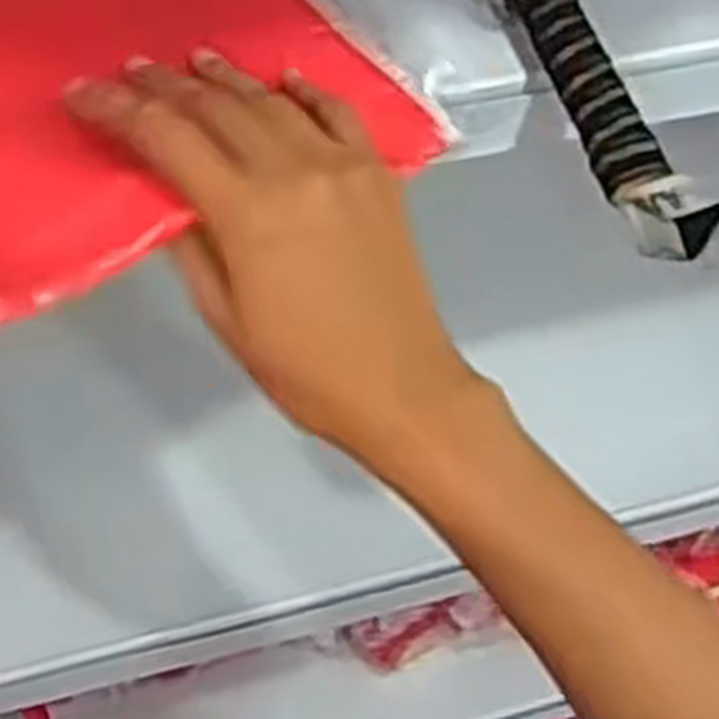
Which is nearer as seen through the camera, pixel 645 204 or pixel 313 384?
pixel 313 384

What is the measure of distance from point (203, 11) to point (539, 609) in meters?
0.24

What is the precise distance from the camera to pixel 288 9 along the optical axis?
51.4cm

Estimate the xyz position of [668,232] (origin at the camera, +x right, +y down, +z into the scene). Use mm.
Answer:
(105, -43, 475)

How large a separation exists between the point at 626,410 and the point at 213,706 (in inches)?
15.82

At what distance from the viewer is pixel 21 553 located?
0.77m

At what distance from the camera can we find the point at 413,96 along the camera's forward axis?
1.629 feet

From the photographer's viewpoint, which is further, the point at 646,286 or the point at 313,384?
the point at 646,286

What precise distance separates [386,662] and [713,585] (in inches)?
10.47

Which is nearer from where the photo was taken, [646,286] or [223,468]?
[223,468]

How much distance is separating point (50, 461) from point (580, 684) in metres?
0.45

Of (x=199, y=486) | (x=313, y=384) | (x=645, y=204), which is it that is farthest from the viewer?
(x=199, y=486)

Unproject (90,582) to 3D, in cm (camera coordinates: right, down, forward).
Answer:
(-15.4, 12.8, 77.1)

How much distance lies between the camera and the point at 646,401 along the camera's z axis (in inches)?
43.04

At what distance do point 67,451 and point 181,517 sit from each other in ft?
0.27

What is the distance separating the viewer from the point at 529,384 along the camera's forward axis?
43.74 inches

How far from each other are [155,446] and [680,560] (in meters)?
0.45

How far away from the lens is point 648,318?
108.0cm

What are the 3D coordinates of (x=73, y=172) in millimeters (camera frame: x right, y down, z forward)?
(-87, -57, 412)

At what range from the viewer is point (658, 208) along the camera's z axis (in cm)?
47.4

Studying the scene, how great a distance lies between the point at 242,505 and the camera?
80.6 centimetres

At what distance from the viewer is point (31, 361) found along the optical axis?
2.755ft

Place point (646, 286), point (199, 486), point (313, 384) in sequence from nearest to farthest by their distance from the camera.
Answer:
1. point (313, 384)
2. point (199, 486)
3. point (646, 286)
